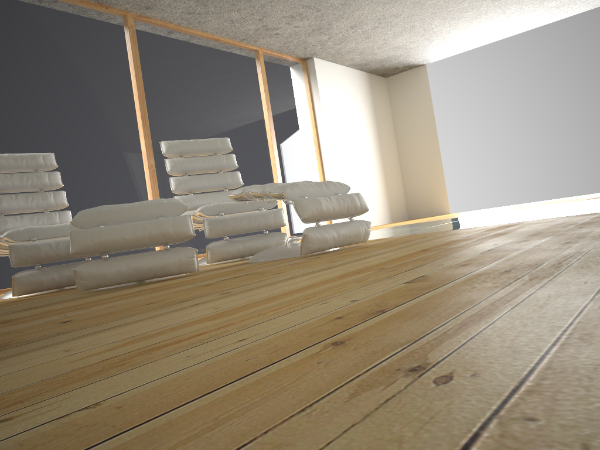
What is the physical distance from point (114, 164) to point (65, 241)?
1797 mm

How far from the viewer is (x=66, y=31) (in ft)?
14.7

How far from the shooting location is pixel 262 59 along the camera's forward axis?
650cm

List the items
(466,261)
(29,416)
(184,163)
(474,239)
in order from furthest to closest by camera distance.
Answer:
1. (184,163)
2. (474,239)
3. (466,261)
4. (29,416)

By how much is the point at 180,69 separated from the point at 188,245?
72.8 inches

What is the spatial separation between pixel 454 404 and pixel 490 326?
0.26 metres

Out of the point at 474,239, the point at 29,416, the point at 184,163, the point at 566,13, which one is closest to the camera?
the point at 29,416

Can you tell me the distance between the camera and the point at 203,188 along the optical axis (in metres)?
3.94

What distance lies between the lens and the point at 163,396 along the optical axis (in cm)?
55

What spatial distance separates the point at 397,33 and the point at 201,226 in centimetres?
440

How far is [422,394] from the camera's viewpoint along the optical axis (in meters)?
0.44

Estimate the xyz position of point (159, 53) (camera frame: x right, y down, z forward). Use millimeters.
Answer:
(-1417, -1573, 5245)

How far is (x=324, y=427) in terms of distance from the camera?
400 millimetres

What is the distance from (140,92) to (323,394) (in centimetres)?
492

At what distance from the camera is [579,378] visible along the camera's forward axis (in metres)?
0.42

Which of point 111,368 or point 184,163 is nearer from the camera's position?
point 111,368

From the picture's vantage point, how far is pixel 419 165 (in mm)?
8591

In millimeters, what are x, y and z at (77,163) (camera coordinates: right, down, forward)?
(-1877, -390, 4384)

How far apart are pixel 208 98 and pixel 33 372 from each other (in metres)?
5.17

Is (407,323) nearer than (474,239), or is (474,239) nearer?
(407,323)

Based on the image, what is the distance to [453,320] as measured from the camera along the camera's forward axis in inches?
27.6

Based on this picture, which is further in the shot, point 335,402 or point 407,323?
point 407,323

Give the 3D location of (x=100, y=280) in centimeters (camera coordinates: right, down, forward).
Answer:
(-92, 33, 239)
